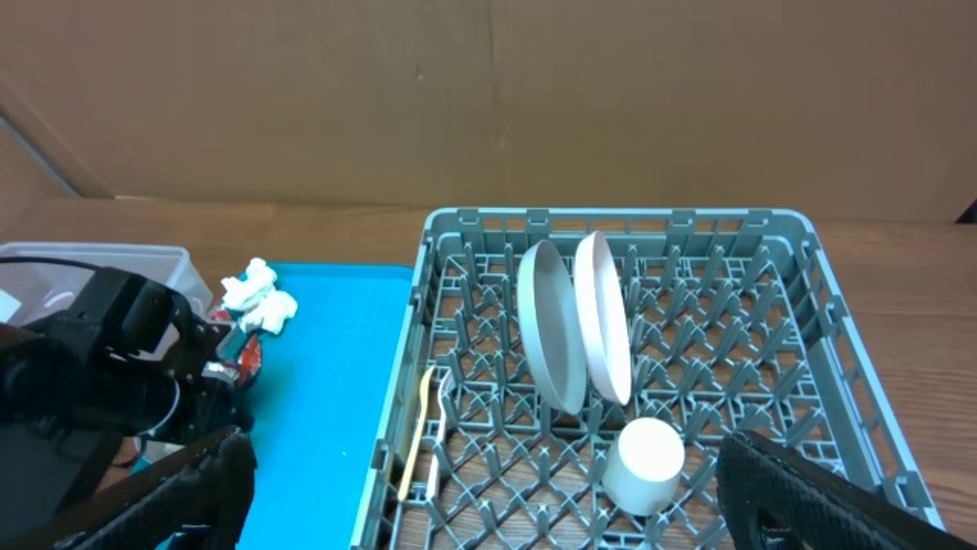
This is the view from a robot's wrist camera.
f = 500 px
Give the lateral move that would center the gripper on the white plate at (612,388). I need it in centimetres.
12.0 centimetres right.
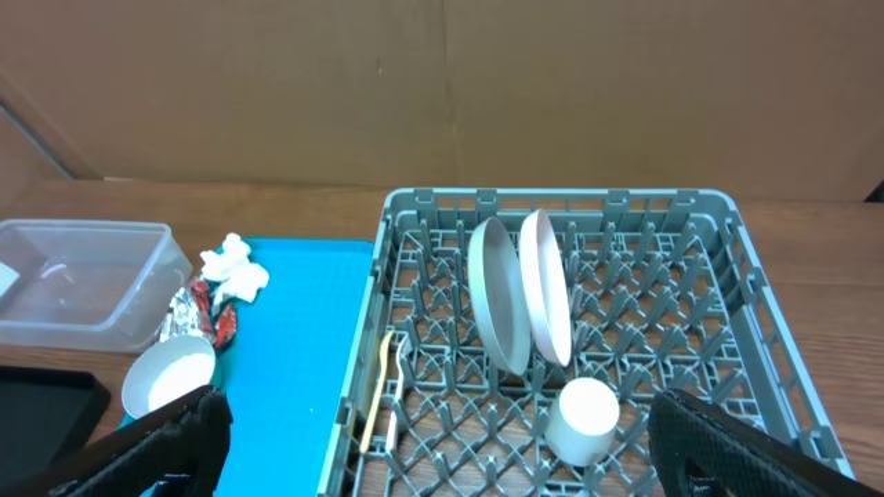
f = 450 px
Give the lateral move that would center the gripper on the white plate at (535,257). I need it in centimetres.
9.7 centimetres right.
